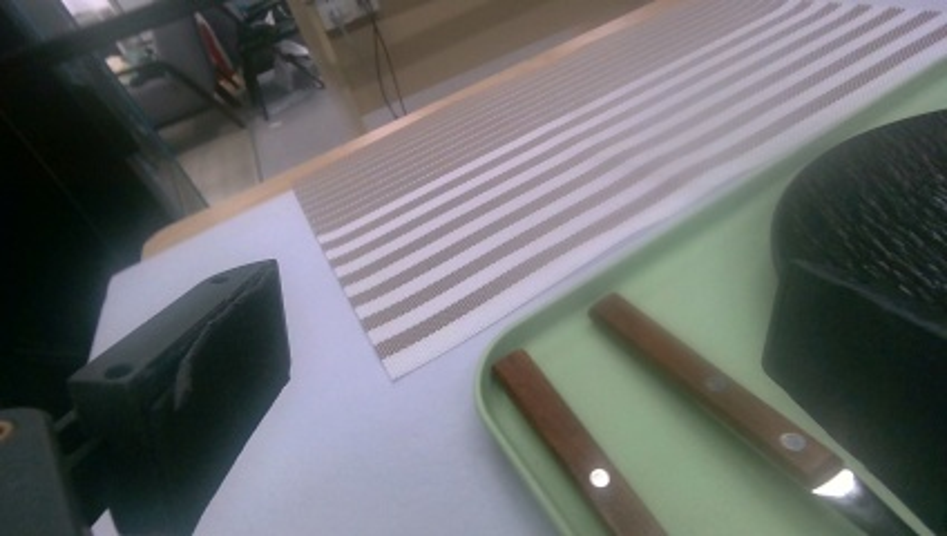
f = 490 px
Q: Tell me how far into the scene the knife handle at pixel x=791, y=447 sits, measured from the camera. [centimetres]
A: 13.6 cm
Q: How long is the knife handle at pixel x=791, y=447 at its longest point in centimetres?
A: 9.4 cm
